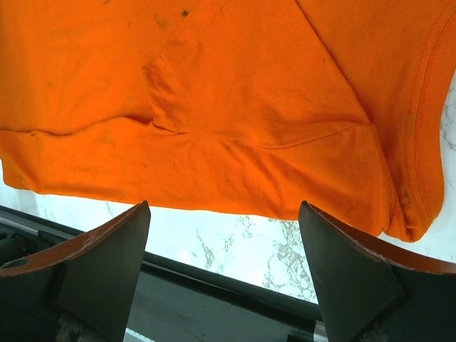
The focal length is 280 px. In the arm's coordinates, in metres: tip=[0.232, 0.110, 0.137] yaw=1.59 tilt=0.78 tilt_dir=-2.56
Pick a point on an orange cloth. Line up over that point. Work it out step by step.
Orange cloth: at (273, 105)
Going straight down, the gripper lands at: (287, 167)
Offset right in the image ≈ -0.013 m
Offset up in the image ≈ 0.055 m
Image right, in the arm's axes = (cos(yaw), sin(yaw)) = (cos(1.59), sin(1.59)) = (-0.019, 1.000)
Image up, in the arm's axes = (-sin(yaw), cos(yaw)) = (-1.000, -0.019)
Move = offset right · image right + offset up · image up = -0.013 · (-0.019, 1.000) + 0.055 · (-1.000, -0.019) = (-0.055, -0.014) m
Goal = tip + move = (0.232, 0.110) + (-0.055, -0.014) = (0.177, 0.096) m
Distance to move = √((-0.055)² + (-0.014)²) = 0.057 m
Lined up before the move (within 0.02 m)? 0.057 ≥ 0.02, so no
